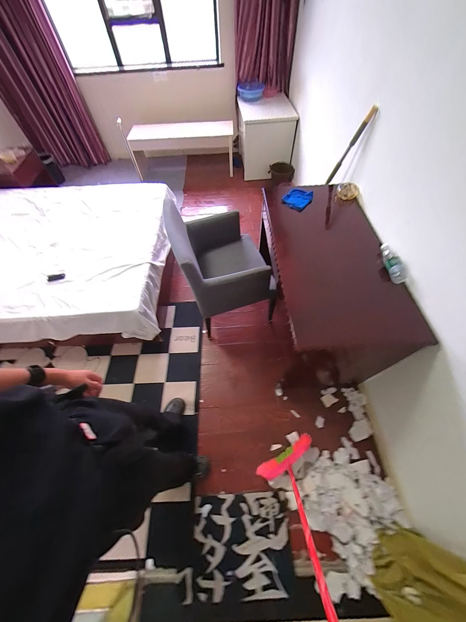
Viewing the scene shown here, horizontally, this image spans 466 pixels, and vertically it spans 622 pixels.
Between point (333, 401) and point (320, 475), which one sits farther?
point (333, 401)

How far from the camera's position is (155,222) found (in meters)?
1.839

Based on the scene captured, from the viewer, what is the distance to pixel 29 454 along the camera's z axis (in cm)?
31.6

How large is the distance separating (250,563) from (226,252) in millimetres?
1714

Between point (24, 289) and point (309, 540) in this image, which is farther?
point (24, 289)

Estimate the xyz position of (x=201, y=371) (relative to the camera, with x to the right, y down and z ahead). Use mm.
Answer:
(-224, 436, 1618)

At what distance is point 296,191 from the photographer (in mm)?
1461

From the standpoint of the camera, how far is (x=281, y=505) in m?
1.223

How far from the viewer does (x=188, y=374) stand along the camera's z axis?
1.601 m

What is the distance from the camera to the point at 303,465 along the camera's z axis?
1.307m

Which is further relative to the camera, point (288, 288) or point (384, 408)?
point (288, 288)

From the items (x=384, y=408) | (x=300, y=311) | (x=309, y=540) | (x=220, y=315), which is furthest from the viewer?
(x=300, y=311)

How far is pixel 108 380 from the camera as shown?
155.3cm

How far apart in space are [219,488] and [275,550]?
0.379m

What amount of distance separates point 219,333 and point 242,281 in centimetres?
63.9

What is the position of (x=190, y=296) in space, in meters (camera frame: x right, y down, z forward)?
(-0.372, -0.126, 1.971)

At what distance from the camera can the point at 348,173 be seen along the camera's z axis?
1523mm

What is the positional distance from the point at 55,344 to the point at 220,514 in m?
1.602

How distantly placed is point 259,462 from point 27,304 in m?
1.749

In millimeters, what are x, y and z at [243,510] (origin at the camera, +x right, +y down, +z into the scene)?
(54, 1071, 1208)

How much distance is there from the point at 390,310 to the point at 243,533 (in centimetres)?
170.3

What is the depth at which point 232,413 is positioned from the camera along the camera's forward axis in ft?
4.805

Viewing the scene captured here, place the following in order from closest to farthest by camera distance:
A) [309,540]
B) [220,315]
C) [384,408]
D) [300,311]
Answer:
[309,540]
[384,408]
[220,315]
[300,311]
